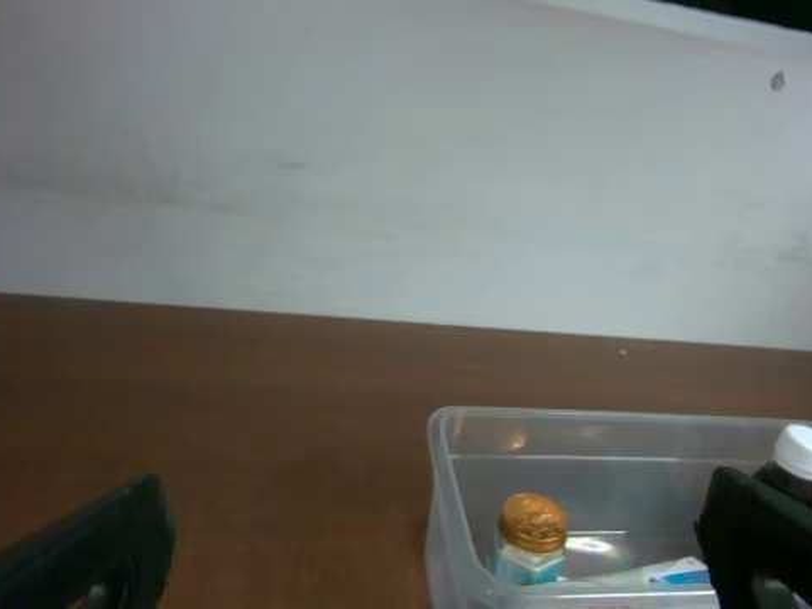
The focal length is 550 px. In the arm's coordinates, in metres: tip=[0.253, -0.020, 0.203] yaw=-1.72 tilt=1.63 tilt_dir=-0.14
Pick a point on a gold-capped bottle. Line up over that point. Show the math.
Gold-capped bottle: pixel (530, 533)
Going straight down, the gripper lands: below the picture
Offset right in the picture ~ 0.080 m
Offset up in the picture ~ 0.163 m
Picture right, in the arm's axes = (cos(yaw), sin(yaw)) = (cos(-1.72), sin(-1.72)) = (-0.149, -0.989)
Picture up, in the arm's axes = (-sin(yaw), cos(yaw)) = (0.989, -0.149)
Move = offset right * picture right + offset up * picture up = 0.080 * (-0.149, -0.989) + 0.163 * (0.989, -0.149) = (0.149, -0.103) m
New position = tip + move = (0.253, -0.020) + (0.149, -0.103) = (0.402, -0.123) m
Distance to move = sqrt(0.149**2 + (-0.103)**2) = 0.181 m
Lined up before the move (within 0.02 m)? 0.181 >= 0.02, so no
